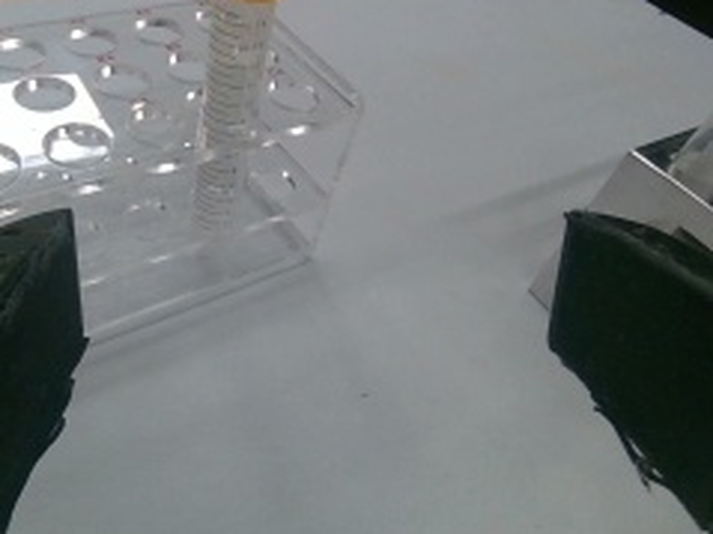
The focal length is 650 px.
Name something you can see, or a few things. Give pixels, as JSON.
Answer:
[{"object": "clear rack", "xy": [67, 165]}]

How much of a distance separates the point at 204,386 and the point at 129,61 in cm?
10.5

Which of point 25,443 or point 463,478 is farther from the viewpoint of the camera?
point 463,478

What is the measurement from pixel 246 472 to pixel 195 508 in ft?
0.06

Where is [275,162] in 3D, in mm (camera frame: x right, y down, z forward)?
(-26, -34, 207)

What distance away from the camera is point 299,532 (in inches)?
7.19

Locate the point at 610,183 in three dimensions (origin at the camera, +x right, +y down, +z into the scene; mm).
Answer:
(84, -29, 234)

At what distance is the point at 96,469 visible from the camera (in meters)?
0.17

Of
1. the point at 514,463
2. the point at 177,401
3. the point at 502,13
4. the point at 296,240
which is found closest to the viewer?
the point at 177,401

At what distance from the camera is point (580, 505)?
0.713ft

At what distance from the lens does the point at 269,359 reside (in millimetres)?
218

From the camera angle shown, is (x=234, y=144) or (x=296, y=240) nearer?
(x=234, y=144)

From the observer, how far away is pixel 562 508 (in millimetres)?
214

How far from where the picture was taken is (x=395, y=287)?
257 mm

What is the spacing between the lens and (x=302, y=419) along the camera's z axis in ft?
0.68

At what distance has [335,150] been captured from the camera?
21.1 cm

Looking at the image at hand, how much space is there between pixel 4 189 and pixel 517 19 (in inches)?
15.65

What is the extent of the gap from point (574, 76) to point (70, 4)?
0.30 metres
